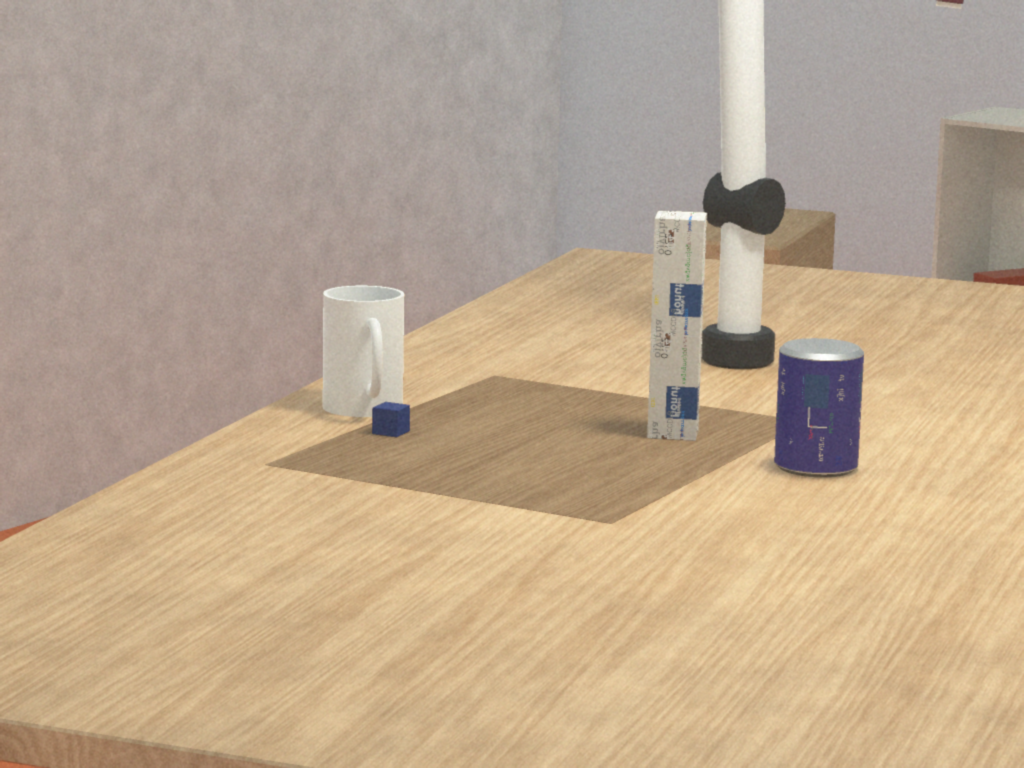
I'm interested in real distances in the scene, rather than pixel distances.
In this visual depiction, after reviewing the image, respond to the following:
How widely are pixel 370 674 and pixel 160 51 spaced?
3.693 meters

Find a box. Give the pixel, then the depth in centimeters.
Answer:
(676, 325), 248.6 centimeters

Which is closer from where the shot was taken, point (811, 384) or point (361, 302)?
point (811, 384)

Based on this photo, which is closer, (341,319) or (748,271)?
(341,319)

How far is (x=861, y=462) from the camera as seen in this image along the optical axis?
8.033 ft

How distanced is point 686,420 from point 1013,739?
77.6cm

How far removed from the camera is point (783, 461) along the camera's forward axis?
240.5 cm

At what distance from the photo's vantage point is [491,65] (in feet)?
20.765

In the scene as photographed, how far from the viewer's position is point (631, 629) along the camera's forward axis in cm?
197.4

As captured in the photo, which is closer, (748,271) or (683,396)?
(683,396)

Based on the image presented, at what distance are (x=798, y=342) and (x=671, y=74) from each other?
4029 millimetres

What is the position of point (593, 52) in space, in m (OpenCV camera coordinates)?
(0.193, -0.785, 6.499)

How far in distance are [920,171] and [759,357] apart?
10.981 ft

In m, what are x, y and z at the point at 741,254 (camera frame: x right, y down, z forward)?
(0.233, -0.131, 2.787)

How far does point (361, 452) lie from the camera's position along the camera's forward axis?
8.013 feet

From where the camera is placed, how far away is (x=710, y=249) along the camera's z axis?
12.252ft

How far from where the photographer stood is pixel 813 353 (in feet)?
7.785

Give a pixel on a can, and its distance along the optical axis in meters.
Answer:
[818, 407], 2.377 meters

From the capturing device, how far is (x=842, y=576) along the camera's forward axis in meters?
2.111
